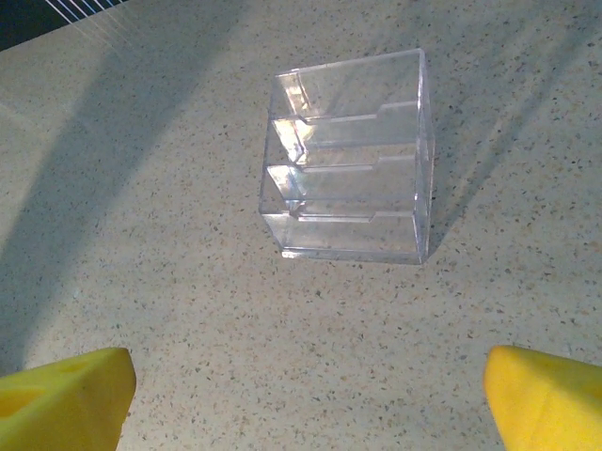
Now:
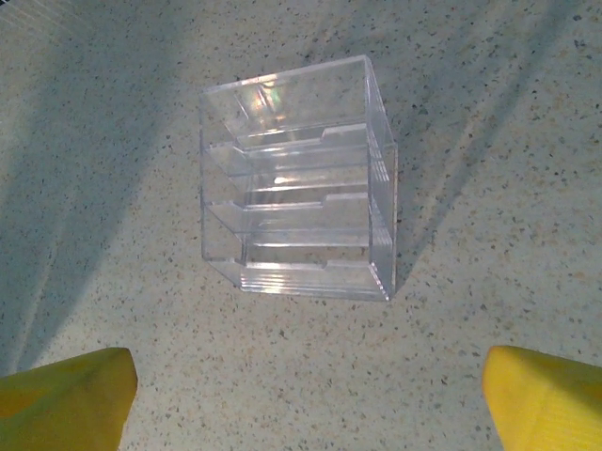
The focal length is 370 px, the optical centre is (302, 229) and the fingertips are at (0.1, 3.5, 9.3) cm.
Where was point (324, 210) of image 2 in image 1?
[374, 173]
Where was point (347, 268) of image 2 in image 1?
[393, 218]
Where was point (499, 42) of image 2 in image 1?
[525, 60]
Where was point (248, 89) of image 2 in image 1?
[316, 74]
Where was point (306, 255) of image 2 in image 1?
[353, 211]
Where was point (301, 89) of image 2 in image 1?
[362, 76]
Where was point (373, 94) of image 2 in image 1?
[424, 80]
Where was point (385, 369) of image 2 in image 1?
[414, 325]
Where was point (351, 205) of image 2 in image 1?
[399, 166]
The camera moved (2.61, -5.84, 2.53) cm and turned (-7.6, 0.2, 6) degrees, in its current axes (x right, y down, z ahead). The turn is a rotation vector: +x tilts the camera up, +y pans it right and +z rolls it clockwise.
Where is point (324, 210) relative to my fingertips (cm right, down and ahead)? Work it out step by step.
Same point in image 1: (374, 173)
Lens distortion: small
Corrected for the turn = (374, 173) rotated by (7.6, -0.2, -6) degrees = (366, 114)
Parallax in y = 114 − 210 = -96 px
Pixels from centre = 114 − 229 = -115 px
Depth = (focal length × move down − pixels from centre × move ahead) ÷ parallax = (370 × (-5.84) − (-115) × 2.53) ÷ (-96) = (-2160.8 − (-290.95)) ÷ (-96) = -1869.85 ÷ (-96) = 19.5 cm
Right of the camera = (x − centre x) × depth ÷ focal length = (324 − 302) × 19.5 ÷ 370 = 1.2 cm
Down from the camera = (y − centre y) × depth ÷ focal length = (210 − 229) × 19.5 ÷ 370 = -1.0 cm
From the fingertips = (right, down, depth) − fingertips = (1.2, -1.0, 19.5) − (0.1, 3.5, 9.3) = (1.1, -4.5, 10.2) cm
Between the fingers? no
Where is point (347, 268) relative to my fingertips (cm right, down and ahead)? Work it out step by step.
Same point in image 1: (393, 218)
Lens distortion: small
Corrected for the turn = (393, 218) rotated by (7.6, -0.2, -6) degrees = (389, 159)
Parallax in y = 159 − 268 = -109 px
Pixels from centre = 159 − 229 = -70 px
Depth = (focal length × move down − pixels from centre × move ahead) ÷ parallax = (370 × (-5.84) − (-70) × 2.53) ÷ (-109) = (-2160.8 − (-177.1)) ÷ (-109) = -1983.7 ÷ (-109) = 18.2 cm
Right of the camera = (x − centre x) × depth ÷ focal length = (347 − 302) × 18.2 ÷ 370 = 2.2 cm
Down from the camera = (y − centre y) × depth ÷ focal length = (268 − 229) × 18.2 ÷ 370 = 1.9 cm
From the fingertips = (right, down, depth) − fingertips = (2.2, 1.9, 18.2) − (0.1, 3.5, 9.3) = (2.1, -1.6, 8.9) cm
Between the fingers? no
